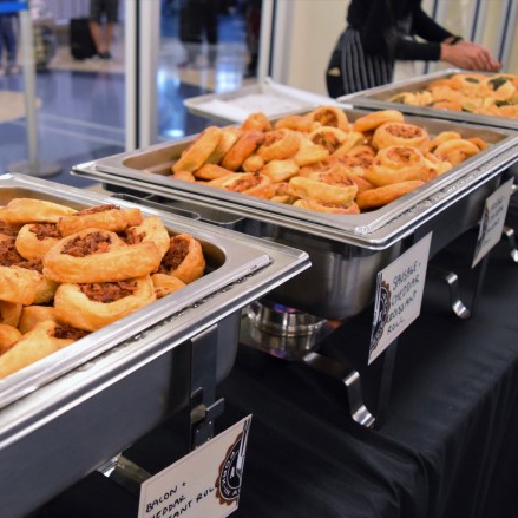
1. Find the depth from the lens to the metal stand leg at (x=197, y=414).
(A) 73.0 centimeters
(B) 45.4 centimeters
A
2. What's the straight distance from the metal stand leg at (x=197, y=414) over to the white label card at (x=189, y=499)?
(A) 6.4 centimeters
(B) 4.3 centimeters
A
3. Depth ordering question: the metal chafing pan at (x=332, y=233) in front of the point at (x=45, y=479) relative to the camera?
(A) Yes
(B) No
B
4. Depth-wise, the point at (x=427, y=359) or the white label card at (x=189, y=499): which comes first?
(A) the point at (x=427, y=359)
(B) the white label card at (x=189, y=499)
B
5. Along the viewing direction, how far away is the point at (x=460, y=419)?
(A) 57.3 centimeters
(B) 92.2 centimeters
B
